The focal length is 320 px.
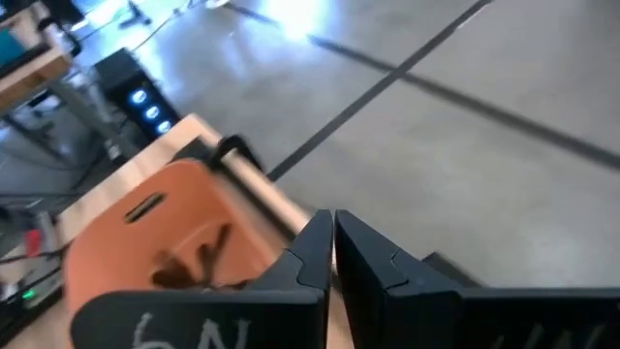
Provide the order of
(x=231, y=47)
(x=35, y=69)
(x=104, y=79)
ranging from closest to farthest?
(x=35, y=69)
(x=104, y=79)
(x=231, y=47)

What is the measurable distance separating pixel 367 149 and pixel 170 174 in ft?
4.144

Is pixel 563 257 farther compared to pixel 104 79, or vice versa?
pixel 104 79

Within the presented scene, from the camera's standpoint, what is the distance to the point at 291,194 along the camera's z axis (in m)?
1.545

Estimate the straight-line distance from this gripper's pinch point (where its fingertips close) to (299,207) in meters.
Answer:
1.379

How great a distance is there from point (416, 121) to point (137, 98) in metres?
1.534

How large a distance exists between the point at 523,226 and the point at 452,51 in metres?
1.132

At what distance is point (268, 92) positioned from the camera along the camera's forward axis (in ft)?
6.973

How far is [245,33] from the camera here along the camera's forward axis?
9.084 feet

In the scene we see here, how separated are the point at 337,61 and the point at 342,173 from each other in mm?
942

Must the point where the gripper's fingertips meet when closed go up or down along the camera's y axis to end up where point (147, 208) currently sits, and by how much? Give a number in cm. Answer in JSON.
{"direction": "down", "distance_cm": 3.0}

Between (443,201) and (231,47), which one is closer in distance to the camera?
(443,201)

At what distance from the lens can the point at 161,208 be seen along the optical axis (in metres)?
0.426

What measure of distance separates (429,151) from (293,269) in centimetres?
151.3

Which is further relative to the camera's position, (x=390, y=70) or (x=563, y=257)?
(x=390, y=70)

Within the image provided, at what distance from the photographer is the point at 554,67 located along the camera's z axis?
1548 mm

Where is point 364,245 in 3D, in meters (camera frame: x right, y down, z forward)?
(0.014, 0.018, 0.078)

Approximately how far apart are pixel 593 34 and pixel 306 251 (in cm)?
223.3

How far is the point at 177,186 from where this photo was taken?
0.420 meters

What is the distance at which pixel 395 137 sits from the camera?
1575 millimetres

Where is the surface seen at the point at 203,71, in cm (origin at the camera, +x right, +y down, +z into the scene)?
(-85.7, -83.1, 259.1)

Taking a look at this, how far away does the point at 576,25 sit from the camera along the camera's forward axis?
167.1 cm

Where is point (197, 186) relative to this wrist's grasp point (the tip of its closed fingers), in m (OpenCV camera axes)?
(-0.160, 0.001, 0.315)

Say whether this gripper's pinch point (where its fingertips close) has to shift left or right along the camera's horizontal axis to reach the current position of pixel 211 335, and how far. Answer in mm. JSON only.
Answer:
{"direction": "left", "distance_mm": 21}

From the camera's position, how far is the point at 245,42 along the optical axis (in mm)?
2680

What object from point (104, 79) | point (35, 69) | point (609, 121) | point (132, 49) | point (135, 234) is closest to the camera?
point (135, 234)

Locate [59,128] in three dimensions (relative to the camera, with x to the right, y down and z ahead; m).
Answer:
(-1.672, -0.294, 2.102)
